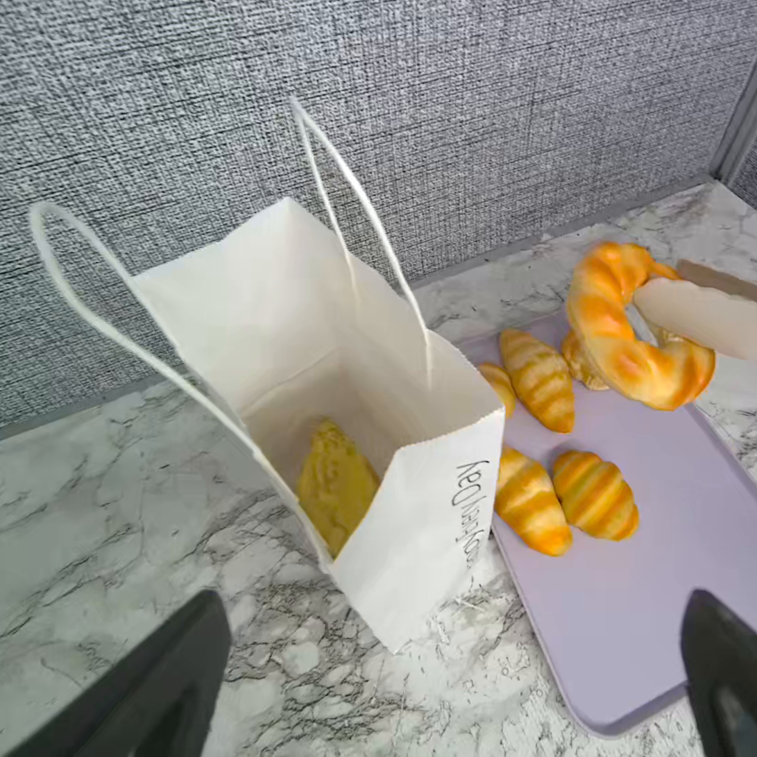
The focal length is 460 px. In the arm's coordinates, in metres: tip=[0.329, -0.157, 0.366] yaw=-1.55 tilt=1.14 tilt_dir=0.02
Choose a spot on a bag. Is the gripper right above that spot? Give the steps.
Bag: at (335, 483)
Going straight down, the gripper lands at: (441, 719)
Error right in the picture ≈ -0.098 m
Error up in the picture ≈ 0.164 m
Picture right, in the arm's axes = (cos(yaw), sin(yaw)) = (cos(-1.55), sin(-1.55)) = (0.021, -1.000)
Picture up, in the arm's axes = (-sin(yaw), cos(yaw)) = (1.000, 0.021)
Move = error right × picture right + error up × picture up = -0.098 × (0.021, -1.000) + 0.164 × (1.000, 0.021) = (0.162, 0.101) m
Target = tip + move = (0.329, -0.157) + (0.162, 0.101) = (0.491, -0.056) m
Distance to move = √(0.162² + 0.101²) = 0.191 m
Lined up (within 0.02 m)? 0.191 ≥ 0.02, so no
